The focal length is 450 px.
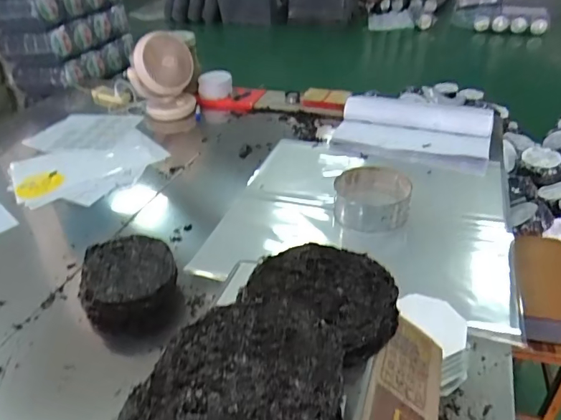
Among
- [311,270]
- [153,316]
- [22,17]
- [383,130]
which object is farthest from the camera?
[22,17]

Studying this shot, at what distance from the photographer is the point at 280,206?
1.290 metres

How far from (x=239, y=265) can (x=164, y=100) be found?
125.8 centimetres

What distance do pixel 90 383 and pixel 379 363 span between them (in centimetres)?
58.5

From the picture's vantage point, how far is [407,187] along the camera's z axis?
124.9 cm

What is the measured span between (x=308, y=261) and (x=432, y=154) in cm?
96.8

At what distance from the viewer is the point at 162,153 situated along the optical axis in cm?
159.3

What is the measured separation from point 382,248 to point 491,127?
2.431ft

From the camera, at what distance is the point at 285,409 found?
43.0 cm

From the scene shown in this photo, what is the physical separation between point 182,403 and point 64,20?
2.634m

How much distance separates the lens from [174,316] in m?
1.001

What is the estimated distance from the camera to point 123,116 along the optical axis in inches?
73.63

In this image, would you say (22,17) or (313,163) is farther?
(22,17)

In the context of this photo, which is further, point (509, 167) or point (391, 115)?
point (509, 167)

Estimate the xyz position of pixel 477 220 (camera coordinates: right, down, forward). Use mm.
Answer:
(534, 28, 1221)

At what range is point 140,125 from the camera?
6.089ft

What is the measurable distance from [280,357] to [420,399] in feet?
0.721

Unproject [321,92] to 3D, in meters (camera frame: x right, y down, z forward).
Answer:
(0.163, -0.465, 1.784)

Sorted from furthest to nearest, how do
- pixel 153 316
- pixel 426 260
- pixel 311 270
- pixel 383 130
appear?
pixel 383 130
pixel 426 260
pixel 153 316
pixel 311 270

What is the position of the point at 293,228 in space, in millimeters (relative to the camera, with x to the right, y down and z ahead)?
(37, 53, 1263)

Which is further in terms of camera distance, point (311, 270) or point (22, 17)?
point (22, 17)

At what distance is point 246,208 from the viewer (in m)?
1.289

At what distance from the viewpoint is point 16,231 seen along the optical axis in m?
1.267
